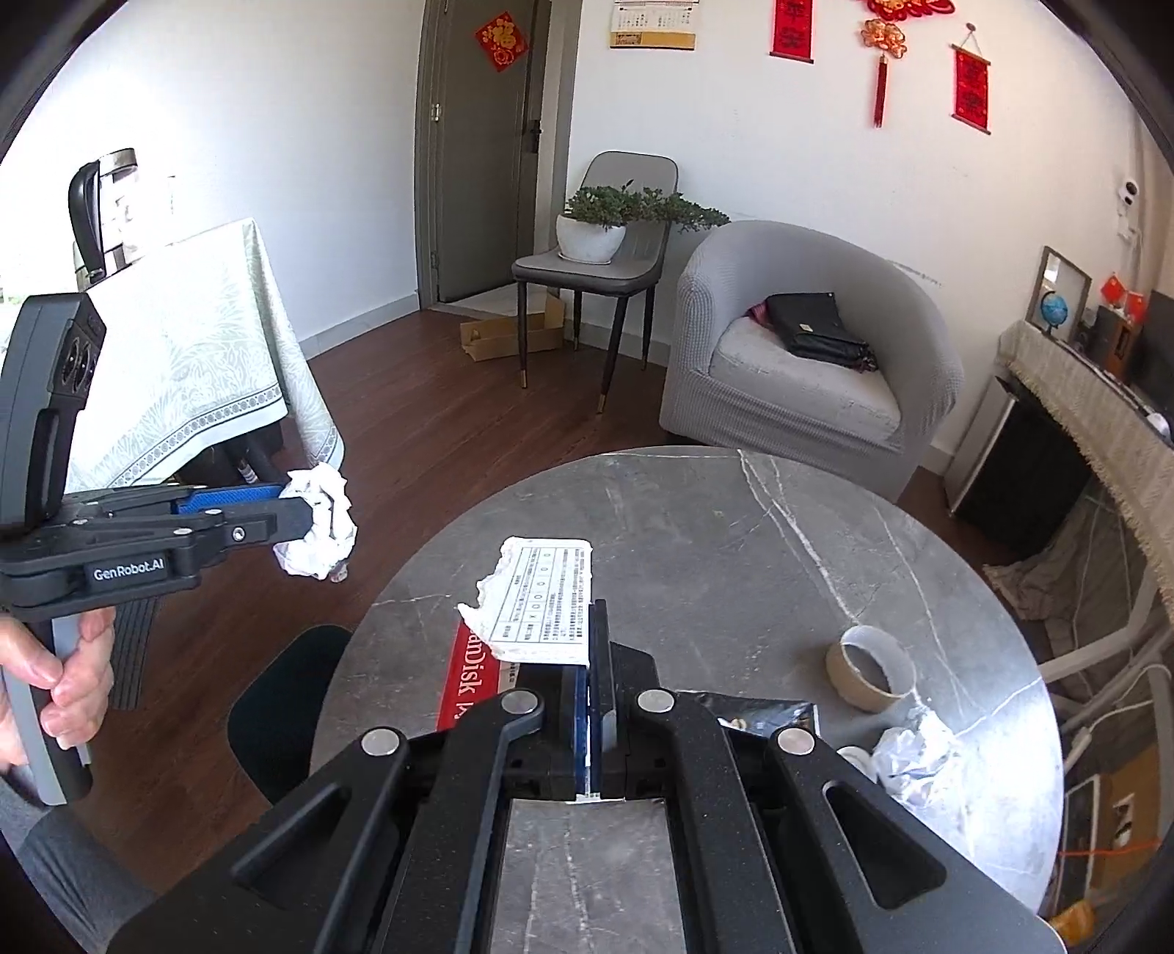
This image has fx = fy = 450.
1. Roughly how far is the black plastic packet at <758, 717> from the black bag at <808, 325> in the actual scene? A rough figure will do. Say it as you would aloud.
one thousand one hundred sixty-three millimetres
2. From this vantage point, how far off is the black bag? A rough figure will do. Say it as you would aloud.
one thousand fifty millimetres
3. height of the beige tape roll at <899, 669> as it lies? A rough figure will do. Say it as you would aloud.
twenty-two millimetres
